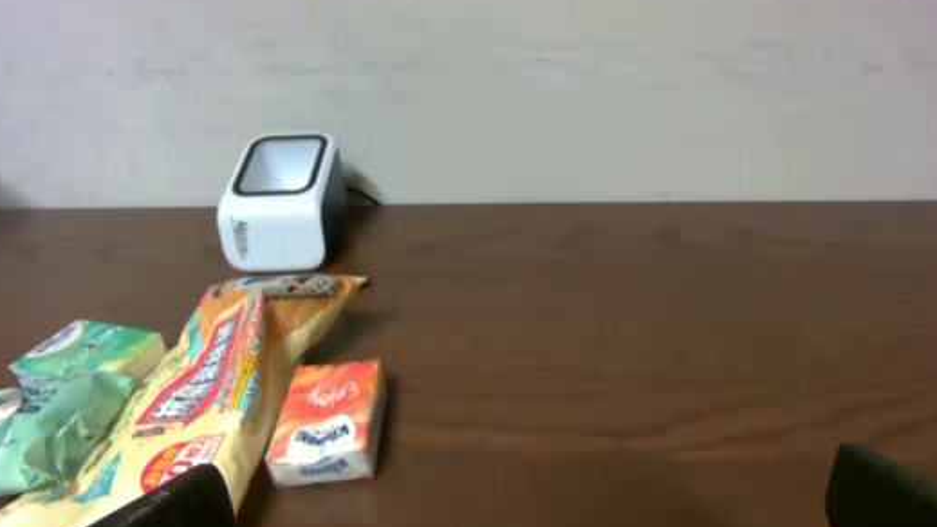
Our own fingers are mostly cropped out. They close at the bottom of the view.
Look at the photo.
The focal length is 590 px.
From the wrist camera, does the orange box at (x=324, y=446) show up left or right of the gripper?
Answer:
My answer: left.
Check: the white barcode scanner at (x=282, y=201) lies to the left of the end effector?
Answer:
yep
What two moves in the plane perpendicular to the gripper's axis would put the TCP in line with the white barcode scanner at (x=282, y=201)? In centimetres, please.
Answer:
Shift 19.5 cm left and 5.7 cm down.
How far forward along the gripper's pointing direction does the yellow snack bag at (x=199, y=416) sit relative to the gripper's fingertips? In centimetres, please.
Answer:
I'd say 17.3 cm.
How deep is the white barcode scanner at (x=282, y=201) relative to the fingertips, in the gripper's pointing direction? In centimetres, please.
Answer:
Around 39.7 cm forward.
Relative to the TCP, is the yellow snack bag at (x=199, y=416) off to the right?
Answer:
nope
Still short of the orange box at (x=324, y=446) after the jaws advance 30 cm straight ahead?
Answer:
nope
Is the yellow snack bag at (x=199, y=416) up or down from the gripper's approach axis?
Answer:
Move the gripper down.
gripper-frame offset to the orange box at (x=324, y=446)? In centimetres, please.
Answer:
It's 9.8 cm left, 11.9 cm down and 16.3 cm forward.
